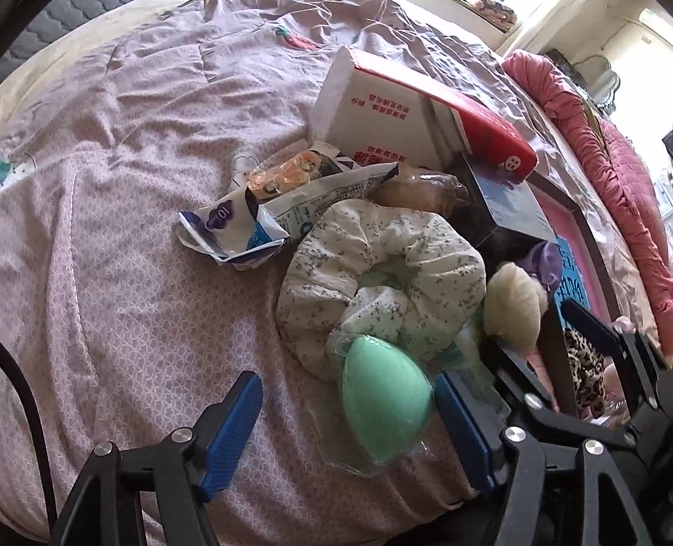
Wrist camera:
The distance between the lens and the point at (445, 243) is 0.141 m.
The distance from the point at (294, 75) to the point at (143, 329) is 0.282 m.
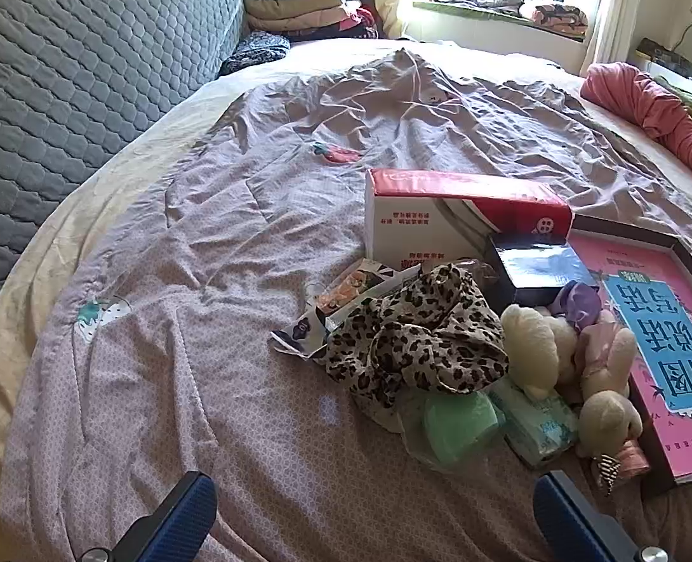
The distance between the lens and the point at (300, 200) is 0.435 m.
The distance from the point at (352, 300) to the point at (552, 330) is 0.141 m.
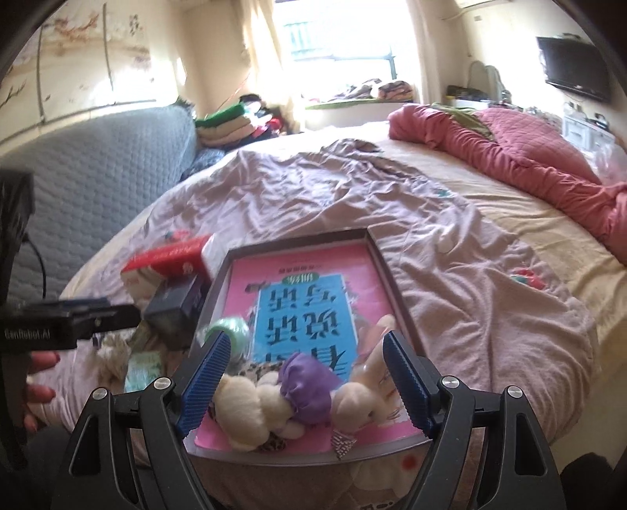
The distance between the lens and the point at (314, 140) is 1.229 m.
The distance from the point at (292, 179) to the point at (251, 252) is 0.409 m.
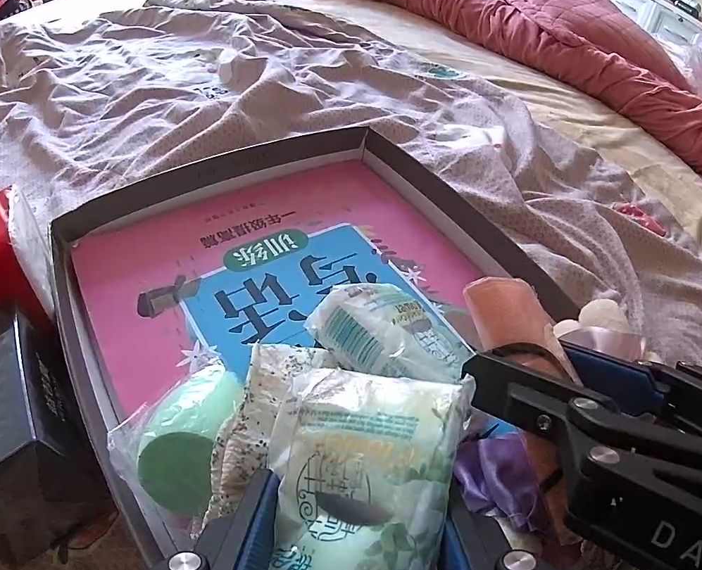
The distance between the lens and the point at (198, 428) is 0.127 m.
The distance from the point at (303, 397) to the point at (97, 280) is 0.161 m.
